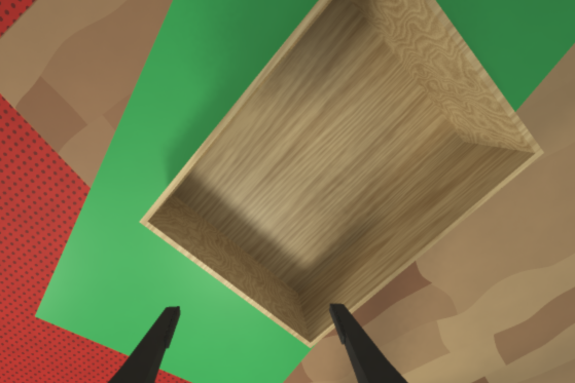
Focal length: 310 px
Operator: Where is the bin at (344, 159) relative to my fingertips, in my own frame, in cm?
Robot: Right: 8.6 centimetres, up: 3.9 centimetres, forward: 18.2 centimetres.
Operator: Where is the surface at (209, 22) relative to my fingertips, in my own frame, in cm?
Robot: Left: 3.5 centimetres, up: 14.9 centimetres, forward: 18.5 centimetres.
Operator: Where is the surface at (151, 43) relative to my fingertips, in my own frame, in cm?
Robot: Left: 8.3 centimetres, up: 13.3 centimetres, forward: 18.6 centimetres.
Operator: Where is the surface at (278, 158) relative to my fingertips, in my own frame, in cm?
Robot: Right: 2.3 centimetres, up: 4.0 centimetres, forward: 18.2 centimetres.
